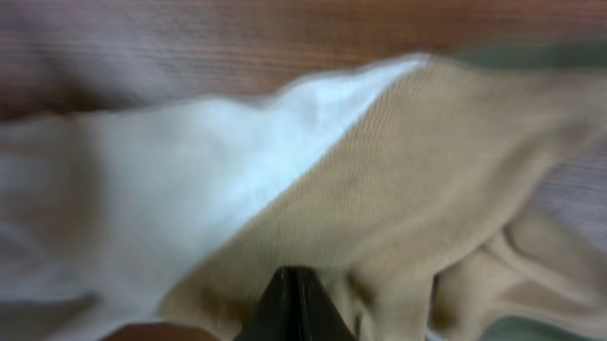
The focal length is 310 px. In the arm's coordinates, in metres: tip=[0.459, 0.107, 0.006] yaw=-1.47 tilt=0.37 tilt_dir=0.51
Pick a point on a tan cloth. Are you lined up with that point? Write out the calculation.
Tan cloth: pixel (408, 213)
Spot straight below the gripper: (306, 263)
Gap right in the picture ~ 0.034 m
Gap up in the picture ~ 0.020 m
Picture right, in the arm's axes = (cos(yaw), sin(yaw)) = (cos(-1.47), sin(-1.47)) = (0.101, -0.995)
Picture up, in the arm's axes = (-sin(yaw), cos(yaw)) = (0.995, 0.101)
Move = gap right * picture right + gap up * picture up = 0.034 * (0.101, -0.995) + 0.020 * (0.995, 0.101) = (0.023, -0.032) m
New position = tip + move = (0.459, 0.107) + (0.023, -0.032) = (0.482, 0.075) m
Distance to move = sqrt(0.023**2 + (-0.032)**2) = 0.039 m
Lined up (within 0.02 m)? 0.039 >= 0.02, so no
